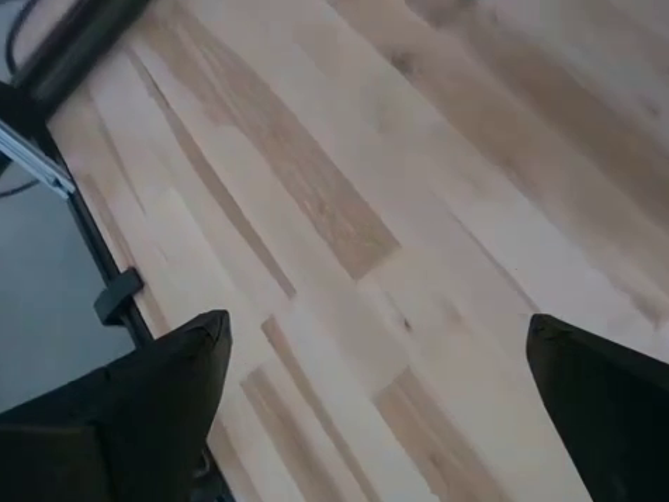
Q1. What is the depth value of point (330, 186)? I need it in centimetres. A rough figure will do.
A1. It's 38cm away.

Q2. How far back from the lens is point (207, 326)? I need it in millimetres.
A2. 95mm.

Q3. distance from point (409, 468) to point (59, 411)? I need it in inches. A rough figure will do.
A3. About 12in, straight-line.

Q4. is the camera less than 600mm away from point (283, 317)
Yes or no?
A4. yes

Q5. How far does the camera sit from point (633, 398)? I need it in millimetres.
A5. 73mm.

